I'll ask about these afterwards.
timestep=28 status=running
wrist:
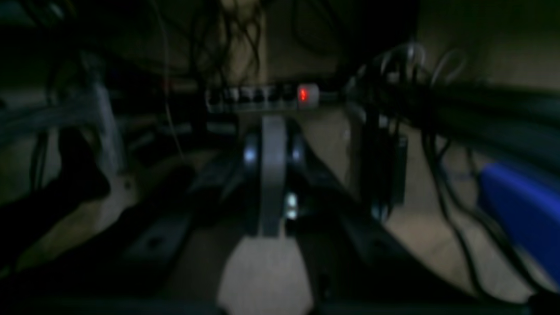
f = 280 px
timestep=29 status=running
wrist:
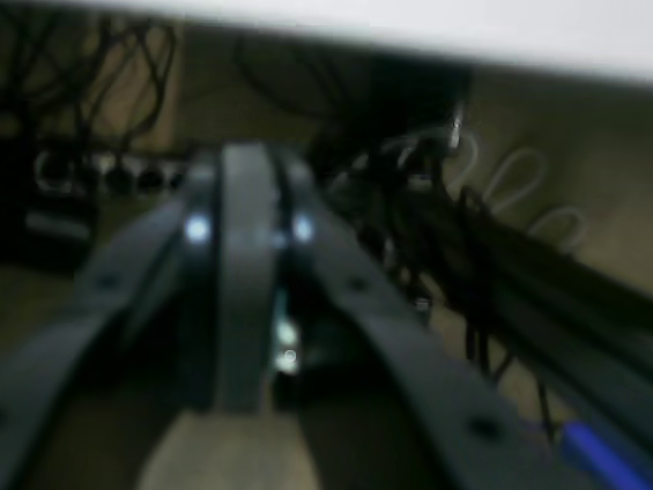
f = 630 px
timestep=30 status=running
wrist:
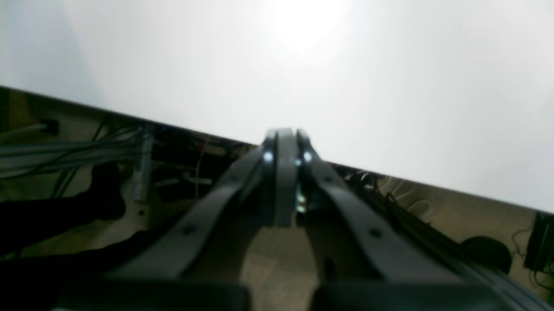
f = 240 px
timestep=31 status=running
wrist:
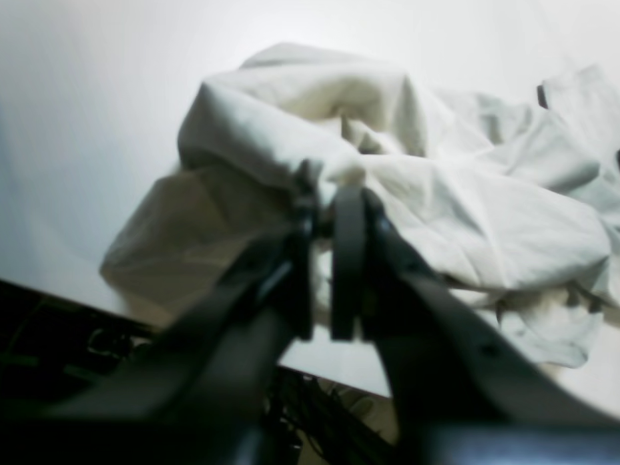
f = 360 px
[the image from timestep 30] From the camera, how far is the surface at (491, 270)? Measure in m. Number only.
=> 0.289
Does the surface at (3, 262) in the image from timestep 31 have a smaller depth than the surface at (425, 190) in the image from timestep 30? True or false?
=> true
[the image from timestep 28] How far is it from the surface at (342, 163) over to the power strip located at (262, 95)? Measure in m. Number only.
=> 0.314
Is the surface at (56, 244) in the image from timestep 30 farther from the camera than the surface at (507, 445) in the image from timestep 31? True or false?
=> true
